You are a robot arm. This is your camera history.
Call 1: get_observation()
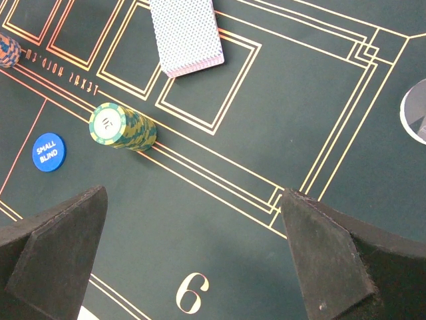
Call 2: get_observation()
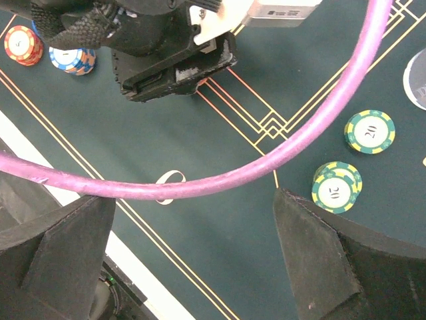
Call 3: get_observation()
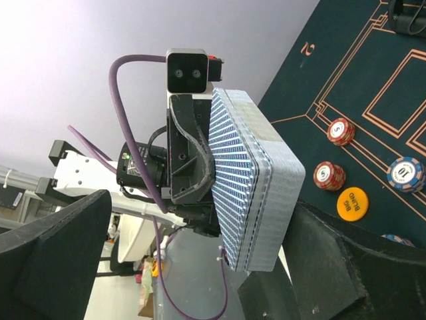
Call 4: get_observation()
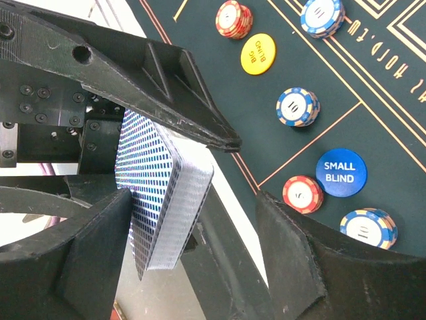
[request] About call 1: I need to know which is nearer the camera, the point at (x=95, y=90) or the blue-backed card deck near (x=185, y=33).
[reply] the blue-backed card deck near (x=185, y=33)
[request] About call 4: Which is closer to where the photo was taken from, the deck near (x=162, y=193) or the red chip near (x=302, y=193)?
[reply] the deck
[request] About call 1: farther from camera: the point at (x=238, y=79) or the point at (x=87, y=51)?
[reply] the point at (x=87, y=51)
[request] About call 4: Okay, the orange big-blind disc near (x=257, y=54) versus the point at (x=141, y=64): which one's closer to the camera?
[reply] the point at (x=141, y=64)
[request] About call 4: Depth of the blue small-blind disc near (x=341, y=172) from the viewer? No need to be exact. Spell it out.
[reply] twenty-nine centimetres
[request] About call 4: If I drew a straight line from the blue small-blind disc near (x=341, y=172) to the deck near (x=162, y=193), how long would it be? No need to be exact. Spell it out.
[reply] twenty-three centimetres
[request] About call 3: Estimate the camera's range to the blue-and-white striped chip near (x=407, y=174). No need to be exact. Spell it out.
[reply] thirty-five centimetres
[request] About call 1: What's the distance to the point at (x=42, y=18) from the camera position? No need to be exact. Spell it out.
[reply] thirty-eight centimetres
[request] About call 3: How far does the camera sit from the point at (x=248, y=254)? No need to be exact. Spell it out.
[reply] thirteen centimetres
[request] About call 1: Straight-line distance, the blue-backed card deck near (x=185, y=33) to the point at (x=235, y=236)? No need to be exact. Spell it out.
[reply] twenty-one centimetres
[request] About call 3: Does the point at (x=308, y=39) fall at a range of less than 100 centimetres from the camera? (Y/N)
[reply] Y
